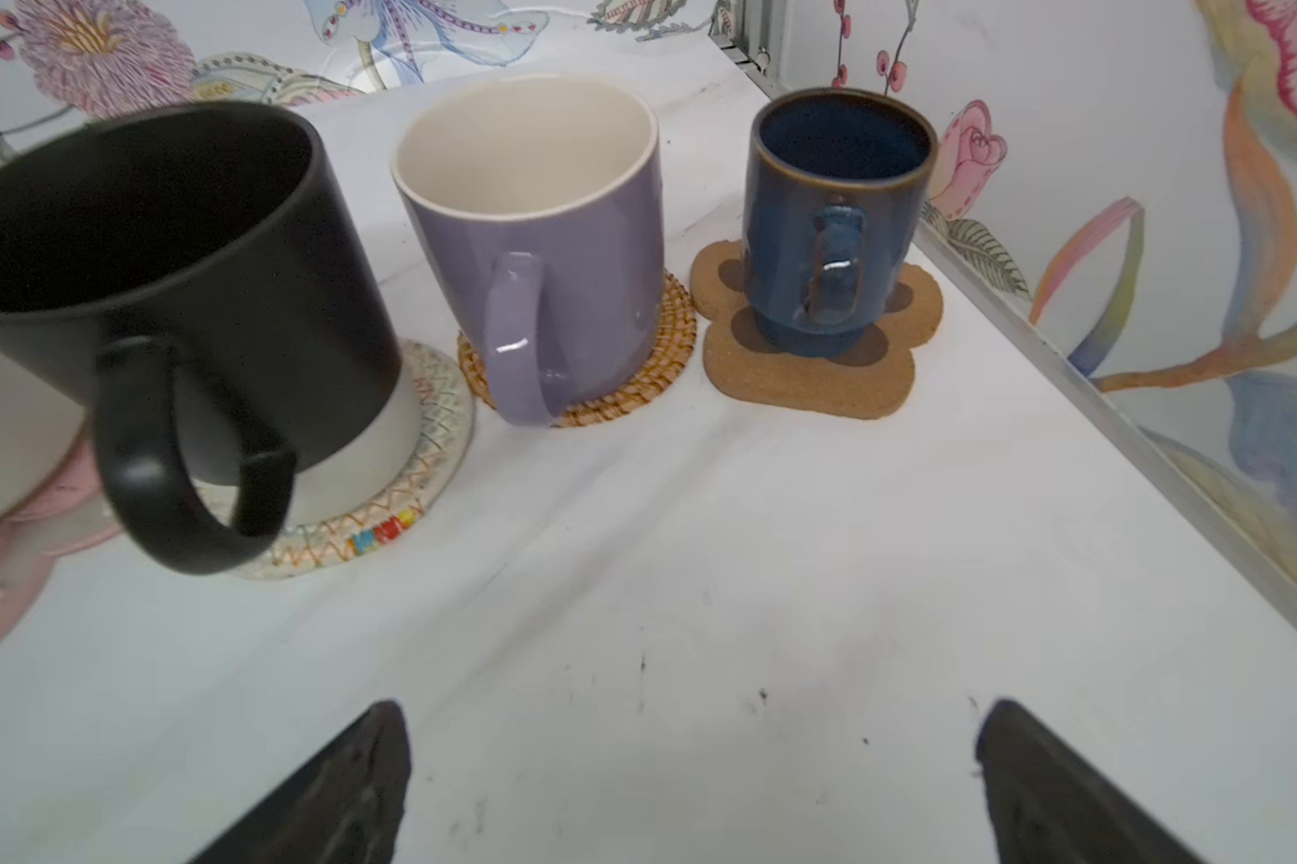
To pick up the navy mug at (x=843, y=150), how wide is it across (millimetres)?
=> 59 millimetres.
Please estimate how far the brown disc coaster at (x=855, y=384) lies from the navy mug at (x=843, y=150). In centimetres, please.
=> 8.7 centimetres.
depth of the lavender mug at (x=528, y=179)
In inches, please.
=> 9.3 inches.
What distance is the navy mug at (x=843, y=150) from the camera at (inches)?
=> 9.0 inches.
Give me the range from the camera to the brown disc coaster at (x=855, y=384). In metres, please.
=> 0.240 metres.
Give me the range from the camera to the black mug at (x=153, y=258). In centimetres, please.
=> 18.3 centimetres.
